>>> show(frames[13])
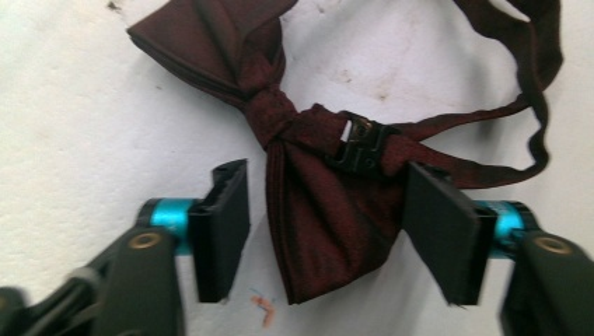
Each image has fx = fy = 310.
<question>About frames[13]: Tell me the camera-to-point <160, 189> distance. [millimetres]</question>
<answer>115 millimeters</answer>
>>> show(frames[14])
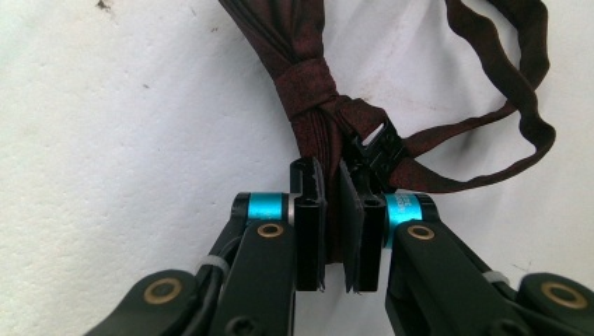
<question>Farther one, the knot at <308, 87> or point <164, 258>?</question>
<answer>point <164, 258></answer>
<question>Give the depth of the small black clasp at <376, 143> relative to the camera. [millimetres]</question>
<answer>91 millimeters</answer>
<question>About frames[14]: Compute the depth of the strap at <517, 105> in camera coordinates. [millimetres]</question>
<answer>109 millimeters</answer>
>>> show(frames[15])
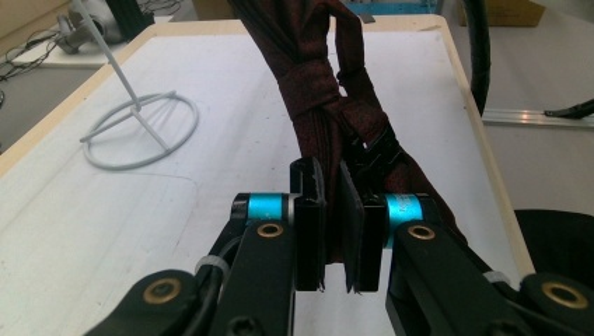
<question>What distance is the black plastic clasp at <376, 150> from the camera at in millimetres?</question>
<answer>93 millimeters</answer>
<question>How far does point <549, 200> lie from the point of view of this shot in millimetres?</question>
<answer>878 millimeters</answer>
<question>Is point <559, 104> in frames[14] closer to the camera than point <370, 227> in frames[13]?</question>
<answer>nope</answer>
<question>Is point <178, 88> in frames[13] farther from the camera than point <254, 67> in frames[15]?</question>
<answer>nope</answer>
